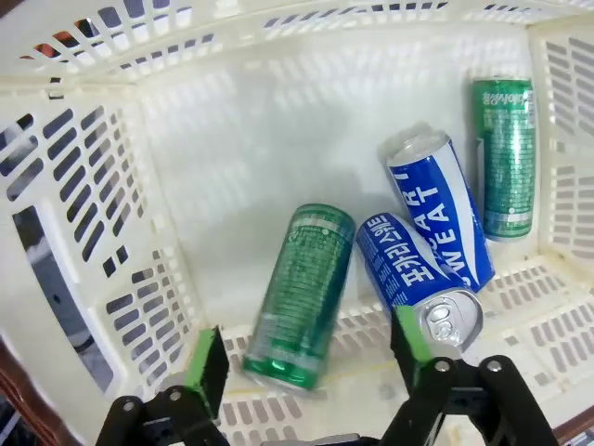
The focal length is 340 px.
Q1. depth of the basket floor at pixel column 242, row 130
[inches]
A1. around 10 inches

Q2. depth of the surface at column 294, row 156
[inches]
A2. around 10 inches

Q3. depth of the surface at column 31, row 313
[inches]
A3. around 4 inches

